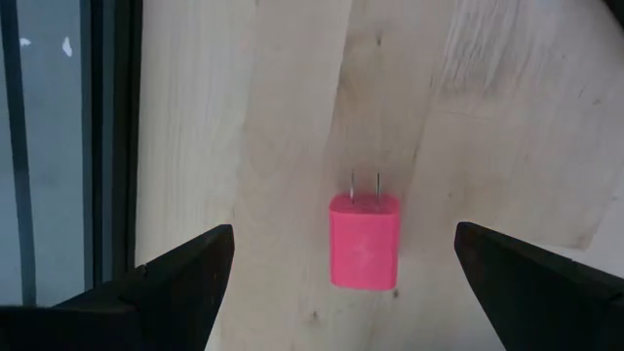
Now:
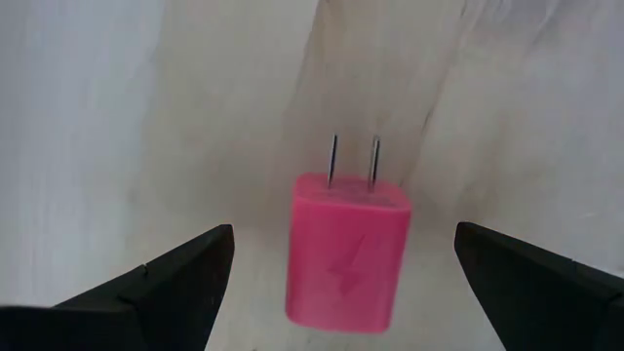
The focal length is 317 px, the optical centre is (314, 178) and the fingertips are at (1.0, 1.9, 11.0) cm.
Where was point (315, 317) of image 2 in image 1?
[347, 281]
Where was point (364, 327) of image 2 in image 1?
[378, 286]
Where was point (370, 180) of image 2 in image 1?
[378, 198]
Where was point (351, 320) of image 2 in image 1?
[369, 283]
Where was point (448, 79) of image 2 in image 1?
[425, 127]
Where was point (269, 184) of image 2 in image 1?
[315, 203]
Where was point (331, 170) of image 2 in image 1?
[352, 193]
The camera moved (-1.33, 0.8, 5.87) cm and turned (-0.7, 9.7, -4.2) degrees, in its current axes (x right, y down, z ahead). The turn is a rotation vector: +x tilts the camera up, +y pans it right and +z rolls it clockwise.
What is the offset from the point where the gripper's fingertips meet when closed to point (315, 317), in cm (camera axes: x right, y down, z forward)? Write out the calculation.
Match in image 1: (347, 281)
Lens distortion: small
With the camera's turn undone = (347, 281) rotated by (0.7, -9.7, 4.2) degrees = (286, 277)
Shift in y = 277 - 317 = -40 px
Pixels from centre = 277 - 178 = 99 px
Depth = (focal length * move down - pixels from centre * move ahead) / shift = (317 * 0.8 - 99 * 5.87) / (-40) = (253.6 - 581.13) / (-40) = -327.53 / (-40) = 8.2 cm
Right of the camera = (x - centre x) * depth / focal length = (315 - 314) * 8.2 / 317 = 0.0 cm
Down from the camera = (y - centre y) * depth / focal length = (317 - 178) * 8.2 / 317 = 3.6 cm
Offset = (right, down, depth) - fingertips = (0.0, 3.6, 8.2) - (1.0, 1.9, 11.0) = (-1.0, 1.7, -2.8) cm
Between the fingers? maybe
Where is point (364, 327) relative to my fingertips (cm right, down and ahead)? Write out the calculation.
Match in image 1: (378, 286)
Lens distortion: small
With the camera's turn undone = (378, 286) rotated by (0.7, -9.7, 4.2) degrees = (316, 282)
Shift in x = 316 - 364 = -48 px
Pixels from centre = 316 - 314 = 2 px
Depth = (focal length * move right - pixels from centre * move ahead) / shift = (317 * (-1.33) - 2 * 5.87) / (-48) = (-421.61 - 11.74) / (-48) = -433.35 / (-48) = 9.0 cm
Right of the camera = (x - centre x) * depth / focal length = (364 - 314) * 9.0 / 317 = 1.4 cm
Down from the camera = (y - centre y) * depth / focal length = (327 - 178) * 9.0 / 317 = 4.2 cm
Offset = (right, down, depth) - fingertips = (1.4, 4.2, 9.0) - (1.0, 1.9, 11.0) = (0.4, 2.3, -2.0) cm
Between the fingers? maybe
